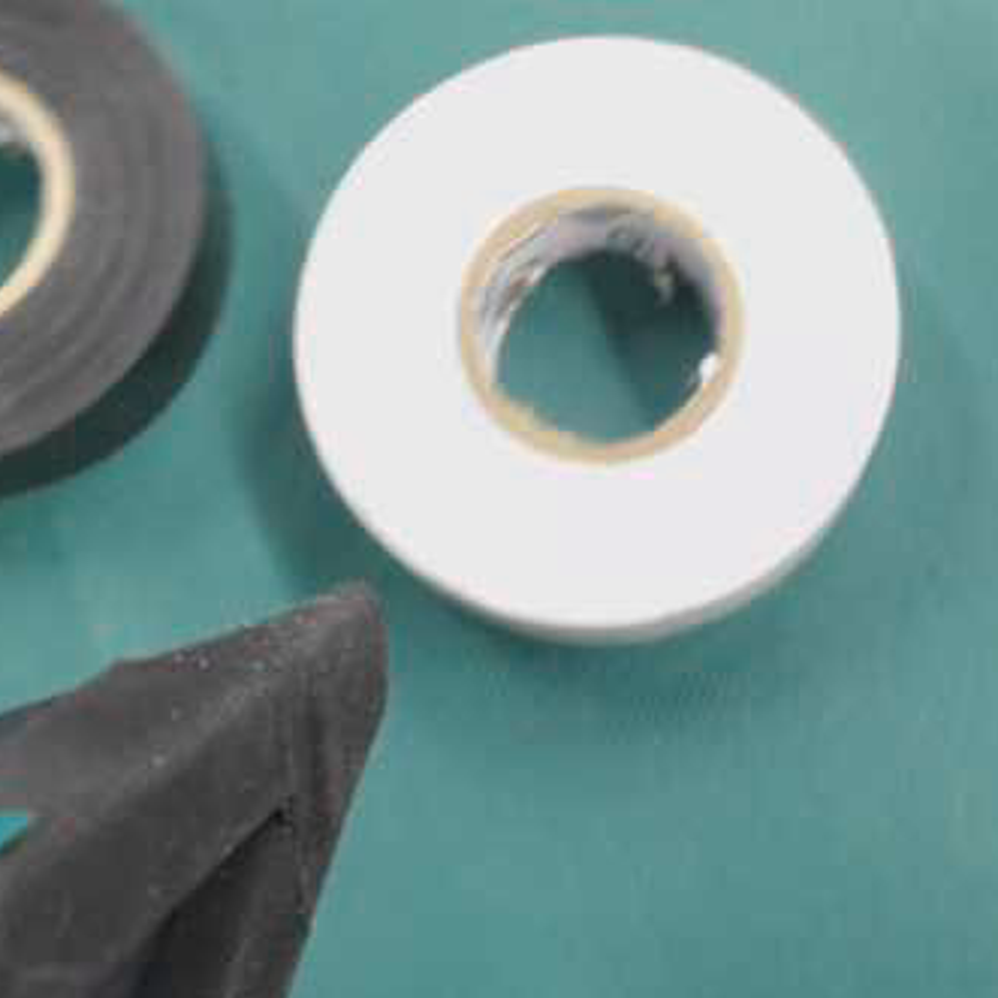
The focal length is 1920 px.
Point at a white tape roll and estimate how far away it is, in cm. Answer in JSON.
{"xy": [559, 152], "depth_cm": 24.6}
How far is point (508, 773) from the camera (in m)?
0.251
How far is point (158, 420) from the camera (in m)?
0.260
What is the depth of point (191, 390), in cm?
26.1
